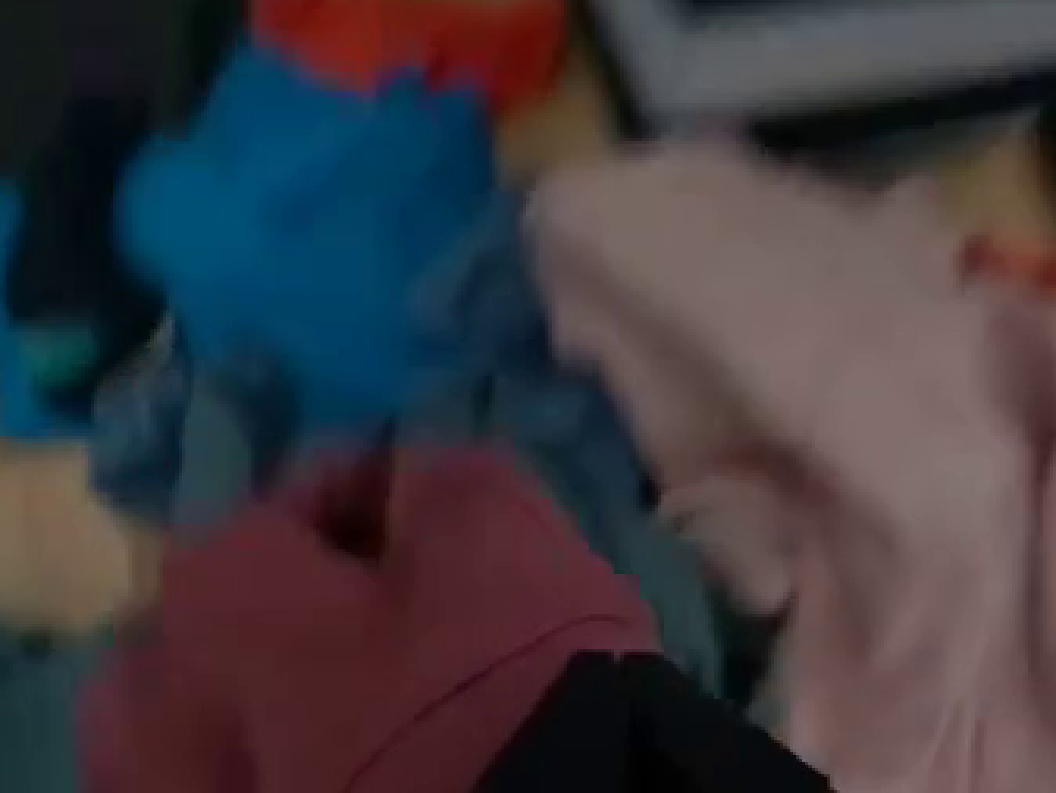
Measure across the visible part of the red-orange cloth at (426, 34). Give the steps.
Physical size ≈ 14.7 cm
Edge pixels: (252, 8), (559, 55)
Size in pixels = √((559 - 252)² + (55 - 8)²) = 311 px
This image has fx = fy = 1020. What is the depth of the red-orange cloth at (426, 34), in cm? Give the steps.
Depth = focal length · physical size / size in pixels = 1020 · 14.7 / 311 = 48.2 cm
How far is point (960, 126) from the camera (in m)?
0.47
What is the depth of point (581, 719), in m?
0.09
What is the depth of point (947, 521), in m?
0.37
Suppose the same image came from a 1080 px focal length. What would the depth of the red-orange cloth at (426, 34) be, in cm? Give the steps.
Depth = focal length · physical size / size in pixels = 1080 · 14.7 / 311 = 51.0 cm
